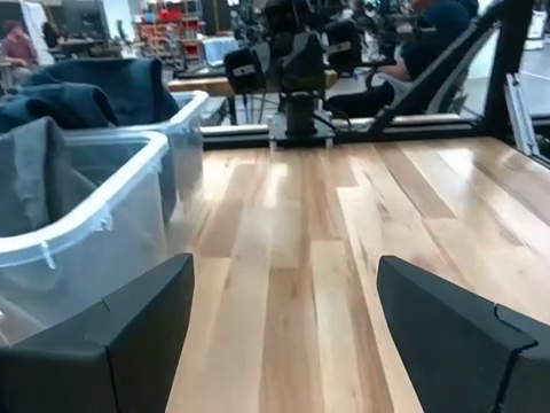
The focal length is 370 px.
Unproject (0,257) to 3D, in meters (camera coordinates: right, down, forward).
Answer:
(-0.120, 0.022, 0.155)

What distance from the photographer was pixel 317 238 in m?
0.438

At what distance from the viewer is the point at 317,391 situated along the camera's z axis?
0.259 metres

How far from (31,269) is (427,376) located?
6.98 inches

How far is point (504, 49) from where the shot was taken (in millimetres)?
669

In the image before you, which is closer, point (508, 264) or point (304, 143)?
point (508, 264)

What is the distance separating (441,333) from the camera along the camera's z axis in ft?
0.257

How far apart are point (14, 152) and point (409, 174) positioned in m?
0.520

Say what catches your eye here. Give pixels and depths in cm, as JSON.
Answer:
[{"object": "grey hat", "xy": [16, 172], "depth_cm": 30.1}]

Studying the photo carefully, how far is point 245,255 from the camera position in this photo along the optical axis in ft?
1.355

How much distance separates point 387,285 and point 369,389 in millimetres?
192

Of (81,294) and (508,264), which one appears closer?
(81,294)

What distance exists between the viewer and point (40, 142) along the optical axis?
0.297 meters

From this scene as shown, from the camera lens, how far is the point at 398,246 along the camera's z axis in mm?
415

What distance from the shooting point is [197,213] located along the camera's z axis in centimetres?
49.5

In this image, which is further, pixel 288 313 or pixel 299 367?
pixel 288 313

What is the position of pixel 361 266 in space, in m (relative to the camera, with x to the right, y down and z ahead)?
(0.089, 0.062, 0.386)

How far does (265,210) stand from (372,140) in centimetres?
34.7
